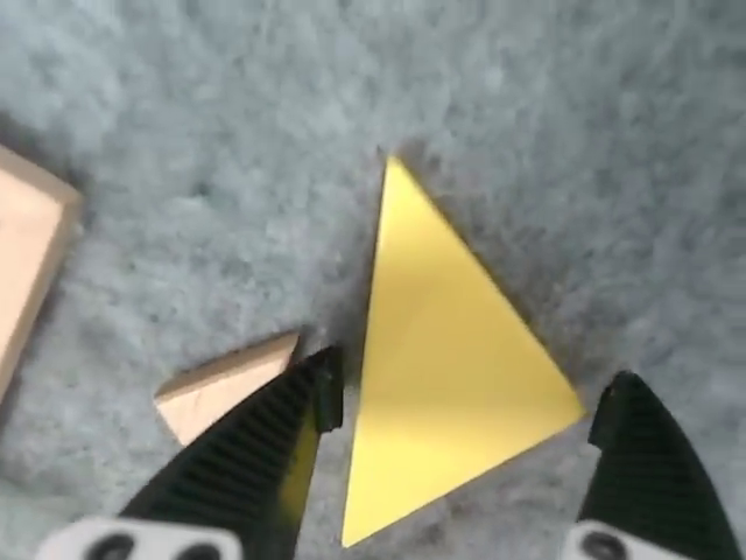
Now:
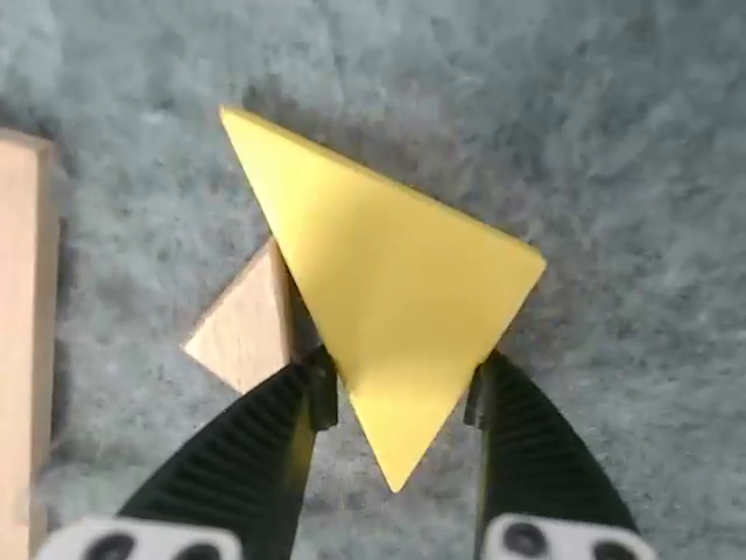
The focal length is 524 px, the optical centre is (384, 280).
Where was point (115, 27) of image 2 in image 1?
[178, 113]
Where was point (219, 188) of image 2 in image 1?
[229, 273]
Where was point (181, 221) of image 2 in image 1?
[183, 291]
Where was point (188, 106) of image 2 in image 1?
[225, 199]
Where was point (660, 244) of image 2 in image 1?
hidden
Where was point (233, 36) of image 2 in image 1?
[288, 155]
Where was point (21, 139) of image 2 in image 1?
[51, 188]
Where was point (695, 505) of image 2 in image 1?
out of view
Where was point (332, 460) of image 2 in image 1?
hidden
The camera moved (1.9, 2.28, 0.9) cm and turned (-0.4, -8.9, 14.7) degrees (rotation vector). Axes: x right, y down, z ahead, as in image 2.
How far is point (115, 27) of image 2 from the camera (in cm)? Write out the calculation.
Match in image 1: (178, 113)
Lens distortion: small
Without the rotation = (178, 113) rotated by (0.4, 8.9, -14.7) degrees = (233, 163)
Disparity in y = 163 − 27 = 136 px
Pixels from centre = 163 − 280 = -117 px
Depth = (focal length × move down − pixels from centre × move ahead) / disparity = (524 × 2.28 − (-117) × 0.9) / 136 = (1194.72 − (-105.3)) / 136 = 1300.02 / 136 = 9.6 cm
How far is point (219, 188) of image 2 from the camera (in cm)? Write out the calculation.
Match in image 1: (229, 273)
Lens distortion: small
Without the rotation = (229, 273) rotated by (0.4, 8.9, -14.7) degrees = (316, 298)
Disparity in y = 298 − 188 = 110 px
Pixels from centre = 298 − 280 = 18 px
Depth = (focal length × move down − pixels from centre × move ahead) / disparity = (524 × 2.28 − 18 × 0.9) / 110 = (1194.72 − 16.2) / 110 = 1178.52 / 110 = 10.7 cm
